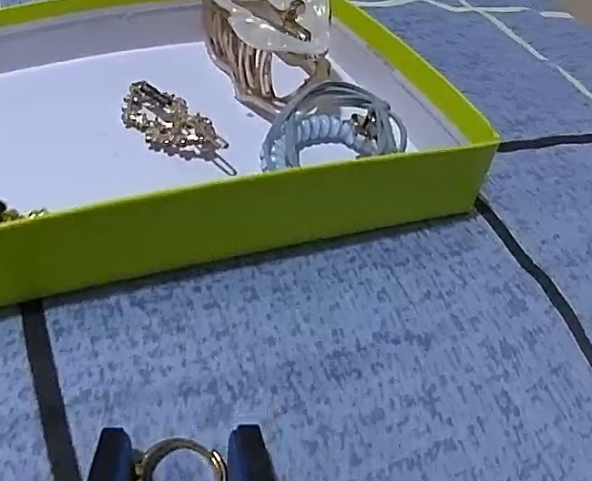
1. Checking: how far is the point at column 16, row 423 from my camera right now?
around 119 mm
2. Checking: how far is the point at column 397, row 308 from my camera right now?
around 167 mm
3. Checking: how far is the point at column 439, row 403 from my camera right now?
around 146 mm
4. Checking: how far is the point at column 418, row 173 from my camera right now?
around 174 mm
5. Checking: how far is the point at column 55, row 108 from my camera right now?
around 213 mm
